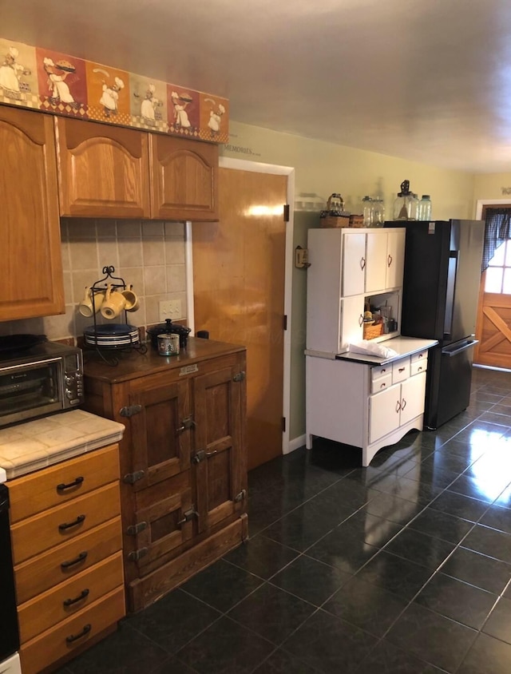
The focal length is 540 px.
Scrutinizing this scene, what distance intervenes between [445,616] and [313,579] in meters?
0.60

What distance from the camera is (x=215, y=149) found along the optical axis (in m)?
2.65

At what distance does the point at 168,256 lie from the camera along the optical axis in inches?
116

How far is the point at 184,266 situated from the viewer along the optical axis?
3037mm

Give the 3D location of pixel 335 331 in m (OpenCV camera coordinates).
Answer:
(0.57, -0.04, 3.81)

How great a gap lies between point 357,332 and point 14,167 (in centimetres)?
268

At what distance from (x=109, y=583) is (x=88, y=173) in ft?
5.32

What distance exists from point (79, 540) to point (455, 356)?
140 inches

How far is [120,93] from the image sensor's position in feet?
7.16

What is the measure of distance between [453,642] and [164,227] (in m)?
2.34

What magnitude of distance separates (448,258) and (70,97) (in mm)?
3199

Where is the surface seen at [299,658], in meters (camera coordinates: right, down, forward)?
(0.17, 1.24, 2.07)

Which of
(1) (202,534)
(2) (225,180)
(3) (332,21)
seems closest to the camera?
(3) (332,21)

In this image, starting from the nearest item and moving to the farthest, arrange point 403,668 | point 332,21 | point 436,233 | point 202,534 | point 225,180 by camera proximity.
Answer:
point 332,21, point 403,668, point 202,534, point 225,180, point 436,233

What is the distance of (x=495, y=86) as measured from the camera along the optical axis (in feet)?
8.16

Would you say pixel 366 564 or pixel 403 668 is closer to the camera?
pixel 403 668

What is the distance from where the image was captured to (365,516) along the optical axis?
3.13 m

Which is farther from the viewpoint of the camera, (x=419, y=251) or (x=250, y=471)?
(x=419, y=251)

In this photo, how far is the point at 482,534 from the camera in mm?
2932

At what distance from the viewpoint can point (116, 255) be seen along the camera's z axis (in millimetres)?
2662

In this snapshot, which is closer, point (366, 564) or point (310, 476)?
point (366, 564)

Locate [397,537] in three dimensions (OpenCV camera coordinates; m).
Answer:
(0.77, 1.09, 2.92)

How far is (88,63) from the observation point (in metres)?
2.06
